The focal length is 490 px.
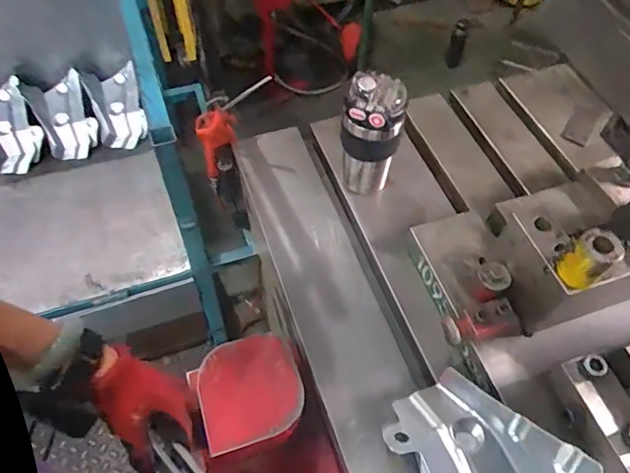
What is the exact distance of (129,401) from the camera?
1.566 feet

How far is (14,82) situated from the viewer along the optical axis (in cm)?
111.5

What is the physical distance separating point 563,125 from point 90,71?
104.7 centimetres

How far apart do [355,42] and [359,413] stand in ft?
7.230

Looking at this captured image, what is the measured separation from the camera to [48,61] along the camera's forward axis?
1.151 m

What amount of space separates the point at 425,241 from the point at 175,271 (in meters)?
0.603

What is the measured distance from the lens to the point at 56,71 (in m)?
1.171

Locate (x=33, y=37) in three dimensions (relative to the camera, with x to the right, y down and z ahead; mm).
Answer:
(-631, -445, 1098)

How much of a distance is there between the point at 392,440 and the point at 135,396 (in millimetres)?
271

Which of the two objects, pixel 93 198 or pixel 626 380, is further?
pixel 93 198

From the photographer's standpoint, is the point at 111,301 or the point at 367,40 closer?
the point at 111,301

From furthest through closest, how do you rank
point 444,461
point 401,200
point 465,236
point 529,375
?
point 401,200
point 465,236
point 529,375
point 444,461

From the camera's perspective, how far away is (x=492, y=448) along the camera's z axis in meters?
0.550

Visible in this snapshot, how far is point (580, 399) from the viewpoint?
0.522m

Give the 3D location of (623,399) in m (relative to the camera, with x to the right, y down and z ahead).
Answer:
(0.319, 0.168, 0.507)

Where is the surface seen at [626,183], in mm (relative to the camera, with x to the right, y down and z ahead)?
(440, -76, 692)

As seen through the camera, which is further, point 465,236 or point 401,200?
point 401,200

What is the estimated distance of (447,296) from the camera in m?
0.640

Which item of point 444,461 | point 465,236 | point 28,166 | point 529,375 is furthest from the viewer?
point 28,166

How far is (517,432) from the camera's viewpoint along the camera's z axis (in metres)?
0.509

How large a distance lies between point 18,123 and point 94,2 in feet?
1.105

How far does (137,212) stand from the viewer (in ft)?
3.836

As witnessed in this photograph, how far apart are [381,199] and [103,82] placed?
800mm
